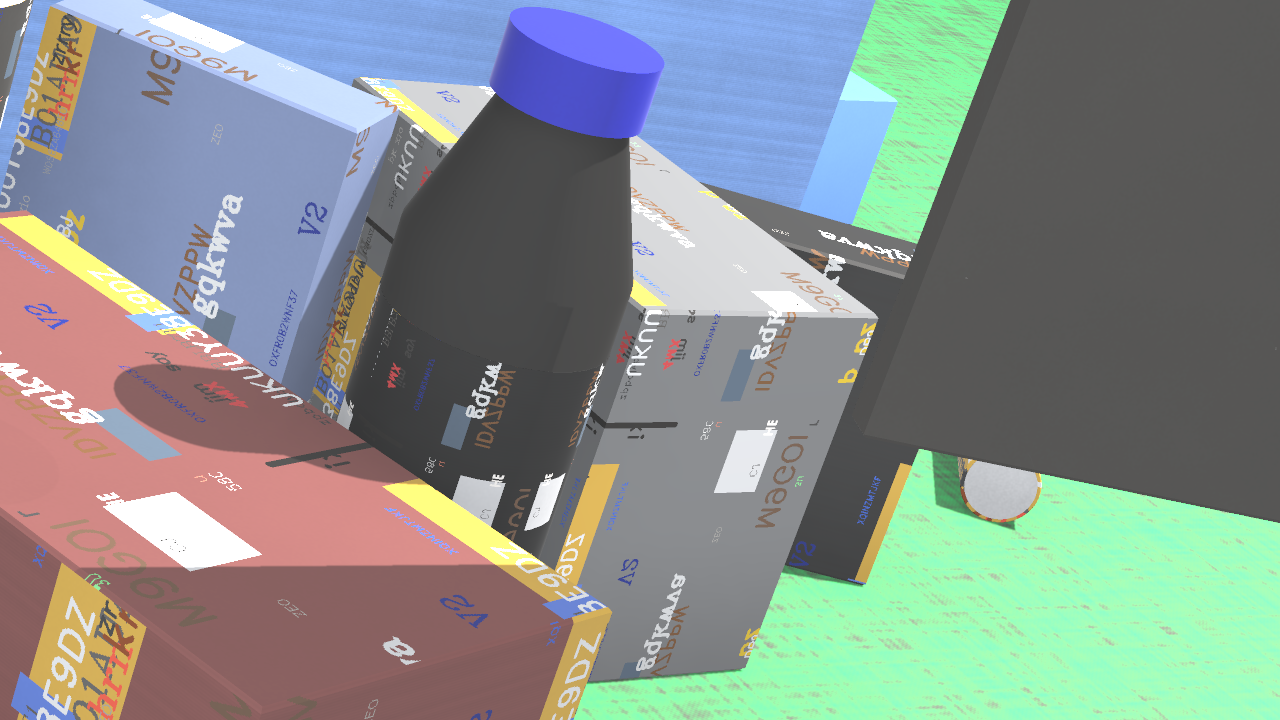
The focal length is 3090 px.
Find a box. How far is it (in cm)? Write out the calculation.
Position in the image: (202, 173)
Endpoints: (21, 117), (354, 254)
Span in pixels = sqrt((354 - 21)^2 + (254 - 117)^2) = 360 px
True span ≈ 7.7 cm
Depth = focal length * true span / span in pixels = 3090 * 7.7 / 360 = 66.1 cm
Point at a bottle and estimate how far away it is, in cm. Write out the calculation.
Position in the image: (511, 278)
Endpoints: (436, 489), (595, 20)
Span in pixels = sqrt((595 - 436)^2 + (489 - 20)^2) = 495 px
True span ≈ 9.3 cm
Depth = focal length * true span / span in pixels = 3090 * 9.3 / 495 = 58.1 cm
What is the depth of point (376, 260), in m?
0.68
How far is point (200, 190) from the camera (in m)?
0.66
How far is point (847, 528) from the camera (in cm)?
73.5
